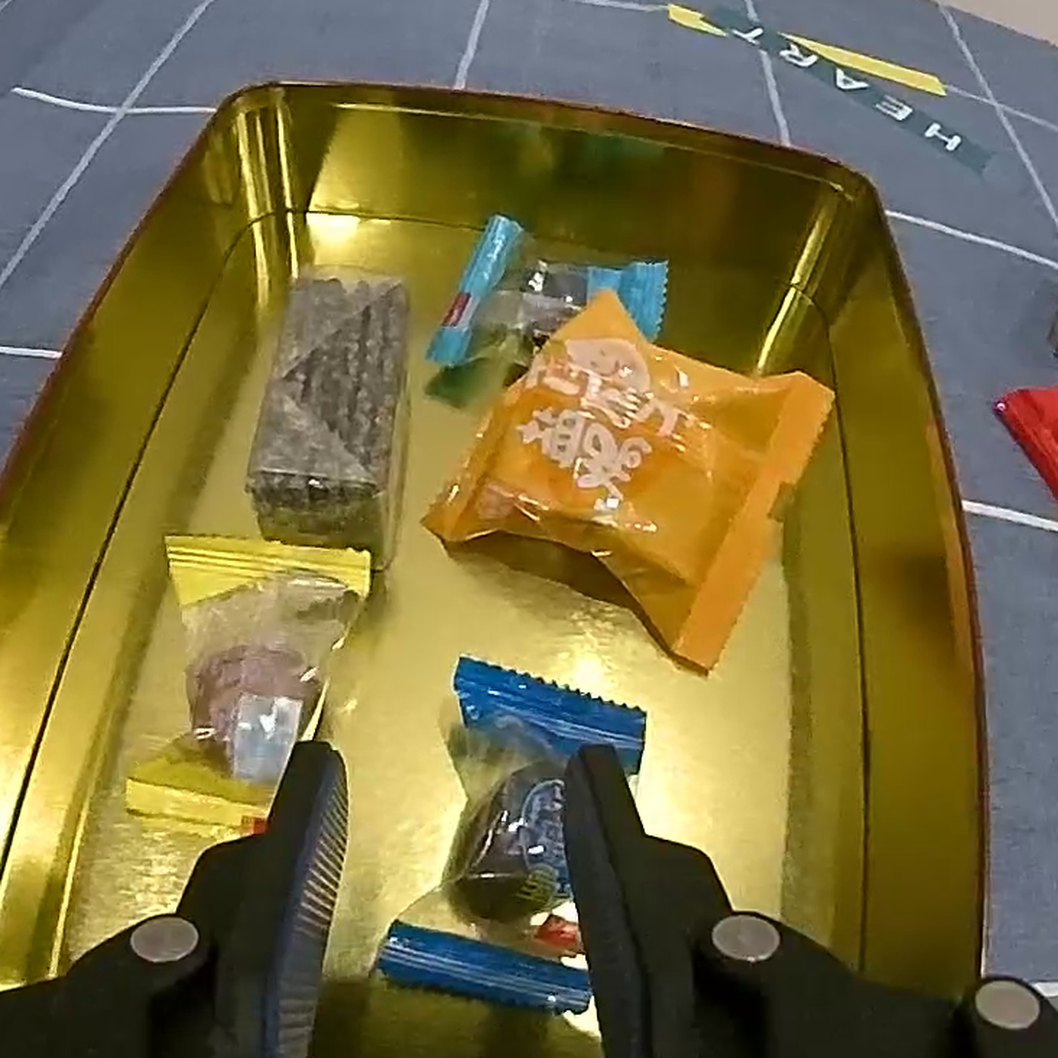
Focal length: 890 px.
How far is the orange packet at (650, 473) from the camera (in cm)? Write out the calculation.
Real span: about 6.5 cm
Edge pixels: (499, 398), (768, 533)
Span in pixels = sqrt((768 - 499)^2 + (533 - 398)^2) = 301 px
Distance from the camera = focal length * real span / span in pixels = 890 * 6.5 / 301 = 19.2 cm
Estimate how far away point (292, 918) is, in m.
0.08
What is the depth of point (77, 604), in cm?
18.1
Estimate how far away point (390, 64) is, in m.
0.31
